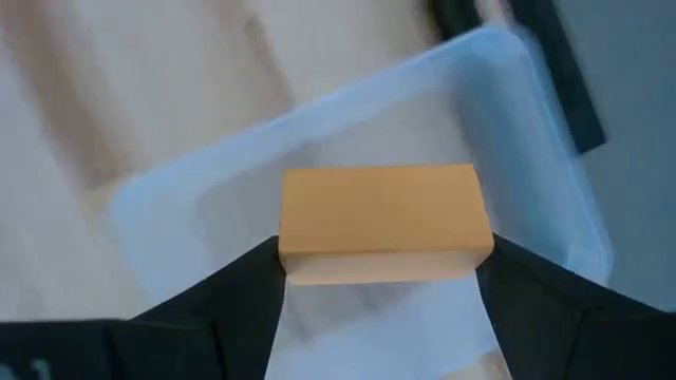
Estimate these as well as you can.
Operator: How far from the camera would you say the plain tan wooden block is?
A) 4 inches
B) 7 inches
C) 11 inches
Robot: A
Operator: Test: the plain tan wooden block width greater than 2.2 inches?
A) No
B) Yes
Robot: A
